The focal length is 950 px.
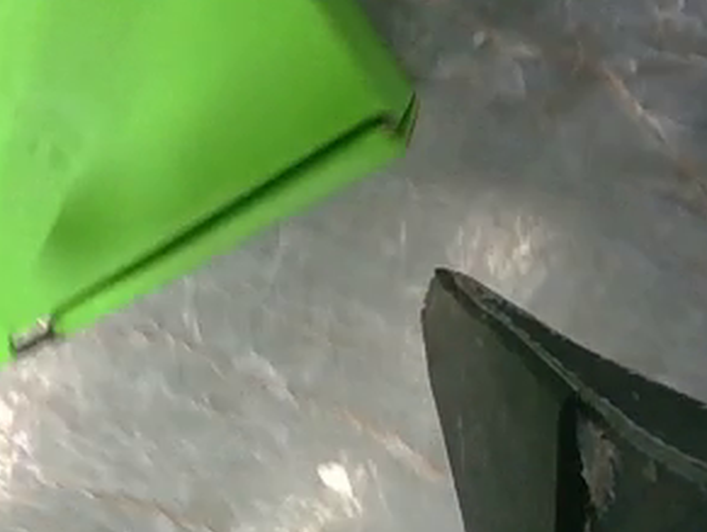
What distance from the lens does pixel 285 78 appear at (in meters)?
0.15

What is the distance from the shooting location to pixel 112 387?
215 mm

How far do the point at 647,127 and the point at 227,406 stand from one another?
0.10 metres

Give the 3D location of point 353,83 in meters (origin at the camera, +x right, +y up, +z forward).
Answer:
(0.000, 0.028, 0.147)

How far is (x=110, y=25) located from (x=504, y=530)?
0.09 m

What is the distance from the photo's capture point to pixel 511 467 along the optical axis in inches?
4.62

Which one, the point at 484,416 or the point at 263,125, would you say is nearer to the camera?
the point at 484,416

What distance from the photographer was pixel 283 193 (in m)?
0.16

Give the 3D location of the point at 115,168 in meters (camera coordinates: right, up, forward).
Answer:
(-0.040, 0.016, 0.157)

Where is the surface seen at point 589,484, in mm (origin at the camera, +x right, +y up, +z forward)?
(22, -20, 96)

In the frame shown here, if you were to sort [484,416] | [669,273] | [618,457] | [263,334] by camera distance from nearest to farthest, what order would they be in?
[618,457] < [484,416] < [669,273] < [263,334]

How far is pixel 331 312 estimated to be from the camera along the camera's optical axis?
19.4 cm

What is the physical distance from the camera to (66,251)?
16.5cm

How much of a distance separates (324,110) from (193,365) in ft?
0.26

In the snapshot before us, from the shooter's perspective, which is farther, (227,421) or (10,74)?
(227,421)

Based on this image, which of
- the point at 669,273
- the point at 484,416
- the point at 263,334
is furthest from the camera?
the point at 263,334

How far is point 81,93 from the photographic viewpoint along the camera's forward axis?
0.15m

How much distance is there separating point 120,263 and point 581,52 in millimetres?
86

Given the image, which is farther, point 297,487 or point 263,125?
point 297,487

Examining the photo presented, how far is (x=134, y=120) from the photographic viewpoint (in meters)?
0.15

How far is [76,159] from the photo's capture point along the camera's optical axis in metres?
0.16

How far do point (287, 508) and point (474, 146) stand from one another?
9.6 centimetres

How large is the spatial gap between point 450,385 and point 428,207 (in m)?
0.05
